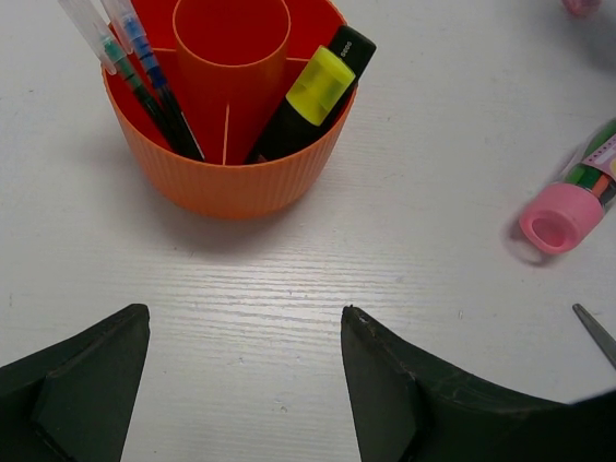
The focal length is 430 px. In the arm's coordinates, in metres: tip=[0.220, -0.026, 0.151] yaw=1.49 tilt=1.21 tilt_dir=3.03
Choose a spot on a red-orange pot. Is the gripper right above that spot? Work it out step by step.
Red-orange pot: at (227, 180)
Where the gripper would land: (232, 361)
Offset right in the image ≈ -0.007 m
Offset up in the image ≈ 0.089 m
Image right, in the arm's axes = (cos(yaw), sin(yaw)) = (cos(1.49), sin(1.49)) = (0.081, 0.997)
Image up, in the arm's axes = (-sin(yaw), cos(yaw)) = (-0.997, 0.081)
Move = offset right × image right + offset up × image up = -0.007 × (0.081, 0.997) + 0.089 × (-0.997, 0.081) = (-0.089, 0.000) m
Goal = tip + move = (0.220, -0.026) + (-0.089, 0.000) = (0.131, -0.026) m
Length of the move = √((-0.089)² + 0.000²) = 0.089 m
Lined up (within 0.02 m)? 0.089 ≥ 0.02, so no
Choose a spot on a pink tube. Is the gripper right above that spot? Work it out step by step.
Pink tube: at (565, 208)
Where the gripper would land: (232, 361)
Offset right in the image ≈ 0.224 m
Offset up in the image ≈ 0.100 m
Image right, in the arm's axes = (cos(yaw), sin(yaw)) = (cos(1.49), sin(1.49)) = (0.081, 0.997)
Image up, in the arm's axes = (-sin(yaw), cos(yaw)) = (-0.997, 0.081)
Move = offset right × image right + offset up × image up = 0.224 × (0.081, 0.997) + 0.100 × (-0.997, 0.081) = (-0.082, 0.231) m
Goal = tip + move = (0.220, -0.026) + (-0.082, 0.231) = (0.138, 0.205) m
Length of the move = √((-0.082)² + 0.231²) = 0.245 m
Lined up (within 0.02 m)? 0.245 ≥ 0.02, so no
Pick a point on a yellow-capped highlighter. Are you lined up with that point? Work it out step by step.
Yellow-capped highlighter: at (316, 86)
Where the gripper would land: (232, 361)
Offset right in the image ≈ 0.038 m
Offset up in the image ≈ 0.133 m
Image right, in the arm's axes = (cos(yaw), sin(yaw)) = (cos(1.49), sin(1.49)) = (0.081, 0.997)
Image up, in the arm's axes = (-sin(yaw), cos(yaw)) = (-0.997, 0.081)
Move = offset right × image right + offset up × image up = 0.038 × (0.081, 0.997) + 0.133 × (-0.997, 0.081) = (-0.130, 0.049) m
Goal = tip + move = (0.220, -0.026) + (-0.130, 0.049) = (0.090, 0.023) m
Length of the move = √((-0.130)² + 0.049²) = 0.139 m
Lined up (within 0.02 m)? 0.139 ≥ 0.02, so no
